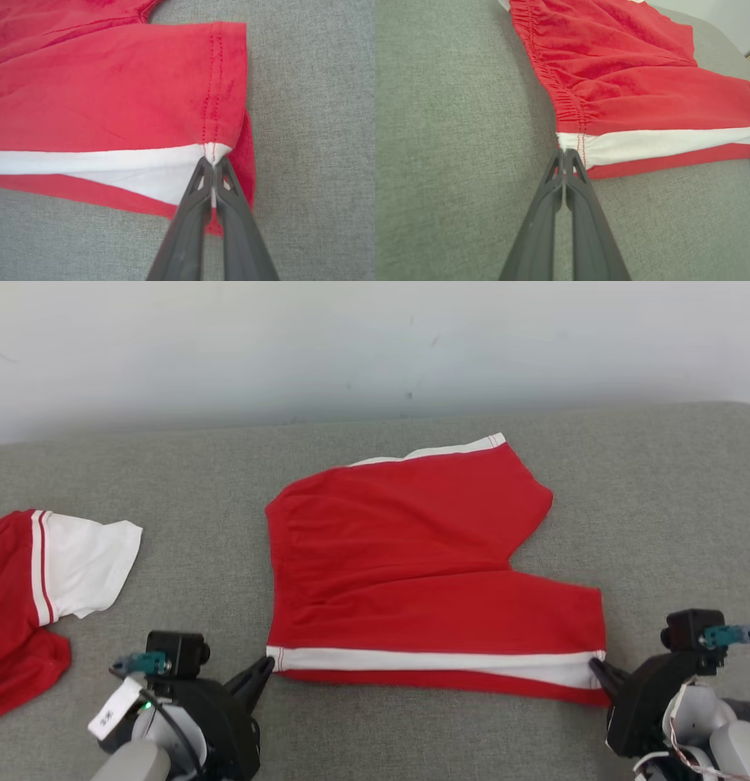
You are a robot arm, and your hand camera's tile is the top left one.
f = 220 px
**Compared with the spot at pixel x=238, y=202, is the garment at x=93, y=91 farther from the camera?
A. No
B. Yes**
B

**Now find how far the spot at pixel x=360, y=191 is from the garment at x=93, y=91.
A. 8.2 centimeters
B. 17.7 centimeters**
B

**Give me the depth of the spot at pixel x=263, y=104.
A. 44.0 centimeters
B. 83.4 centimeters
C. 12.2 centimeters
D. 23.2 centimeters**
C

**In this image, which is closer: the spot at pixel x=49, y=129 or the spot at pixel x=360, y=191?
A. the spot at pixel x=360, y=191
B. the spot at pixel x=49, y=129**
A

